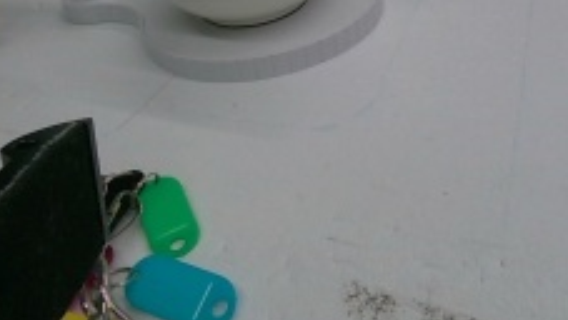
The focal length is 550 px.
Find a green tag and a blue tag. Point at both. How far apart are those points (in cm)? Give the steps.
Green tag: at (168, 218), depth ~ 23.1 cm
Blue tag: at (176, 291), depth ~ 20.0 cm
Offset across the image ~ 2.3 cm
Depth offset = 23.1 - 20.0 = 3.1 cm
Total distance = sqrt(offset across the image**2 + depth offset**2) = sqrt(2.3**2 + 3.1**2) = 3.9 cm
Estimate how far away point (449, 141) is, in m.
0.26
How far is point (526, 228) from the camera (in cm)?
20.9
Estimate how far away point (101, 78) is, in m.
0.35
